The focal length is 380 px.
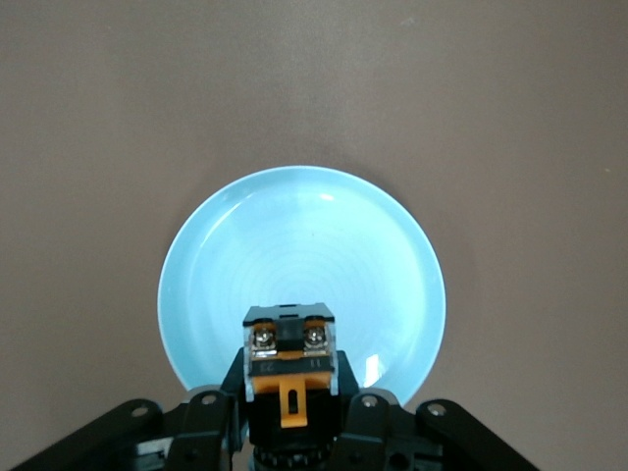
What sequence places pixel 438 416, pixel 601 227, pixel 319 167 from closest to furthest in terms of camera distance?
1. pixel 438 416
2. pixel 319 167
3. pixel 601 227

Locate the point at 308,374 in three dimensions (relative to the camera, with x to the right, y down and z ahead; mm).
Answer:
(-3, 41, 115)

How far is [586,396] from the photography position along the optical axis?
276 mm

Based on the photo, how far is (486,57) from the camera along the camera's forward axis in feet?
0.815

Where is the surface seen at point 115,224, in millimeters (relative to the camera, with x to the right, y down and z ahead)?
(-138, -11, 259)

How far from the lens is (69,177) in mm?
255

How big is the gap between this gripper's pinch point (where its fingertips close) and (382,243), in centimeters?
12.0

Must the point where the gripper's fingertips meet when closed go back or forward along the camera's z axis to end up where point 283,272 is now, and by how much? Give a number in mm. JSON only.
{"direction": "forward", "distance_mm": 93}

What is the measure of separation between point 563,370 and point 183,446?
283 millimetres

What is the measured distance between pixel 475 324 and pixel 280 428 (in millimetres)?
197

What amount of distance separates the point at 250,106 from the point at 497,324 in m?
0.228

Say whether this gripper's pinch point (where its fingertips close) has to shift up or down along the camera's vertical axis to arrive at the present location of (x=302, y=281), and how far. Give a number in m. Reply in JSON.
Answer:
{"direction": "up", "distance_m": 0.034}

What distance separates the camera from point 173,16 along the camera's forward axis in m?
0.244

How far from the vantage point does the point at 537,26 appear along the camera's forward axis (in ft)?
0.809

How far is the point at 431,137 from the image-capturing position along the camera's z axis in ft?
0.834

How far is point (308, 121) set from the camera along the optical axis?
252mm

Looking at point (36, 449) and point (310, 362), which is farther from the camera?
point (36, 449)

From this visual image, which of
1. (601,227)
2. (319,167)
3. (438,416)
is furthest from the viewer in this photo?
(601,227)

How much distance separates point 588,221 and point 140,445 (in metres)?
0.293

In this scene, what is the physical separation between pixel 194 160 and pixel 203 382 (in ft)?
0.496

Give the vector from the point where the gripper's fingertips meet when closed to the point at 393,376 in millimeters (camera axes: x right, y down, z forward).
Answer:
(63, 32, 96)

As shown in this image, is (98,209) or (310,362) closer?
(310,362)

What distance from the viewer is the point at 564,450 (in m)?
0.280

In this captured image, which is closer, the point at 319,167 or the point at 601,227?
the point at 319,167

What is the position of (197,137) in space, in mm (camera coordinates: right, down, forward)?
(-80, -68, 253)

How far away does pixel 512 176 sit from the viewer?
25.7cm

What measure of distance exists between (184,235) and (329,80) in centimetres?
13.8
